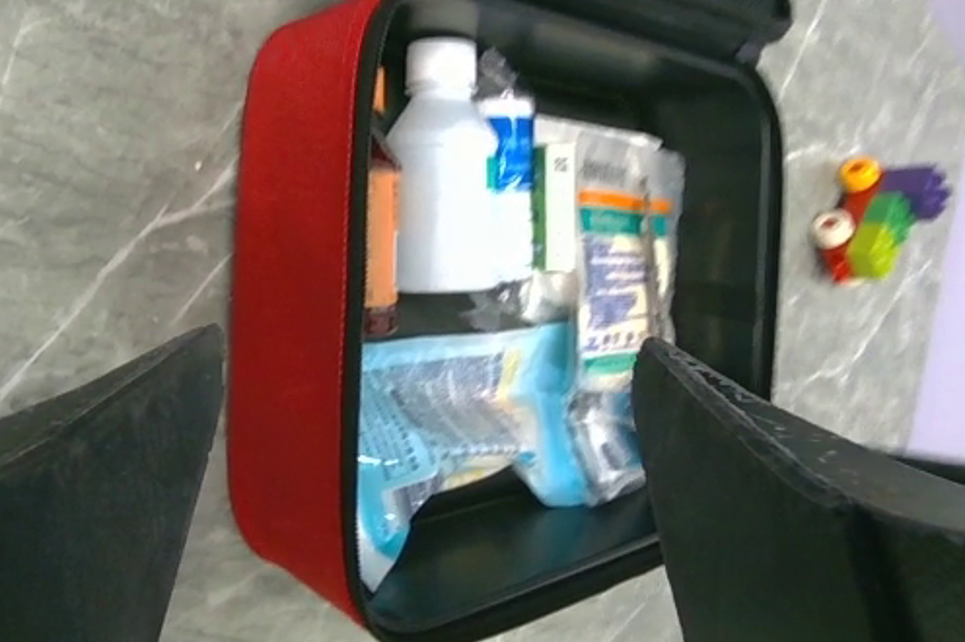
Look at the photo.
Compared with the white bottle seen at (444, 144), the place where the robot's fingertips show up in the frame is lower.
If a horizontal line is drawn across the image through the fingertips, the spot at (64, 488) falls below it.
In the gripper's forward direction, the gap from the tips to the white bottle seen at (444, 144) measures 13.8 cm.
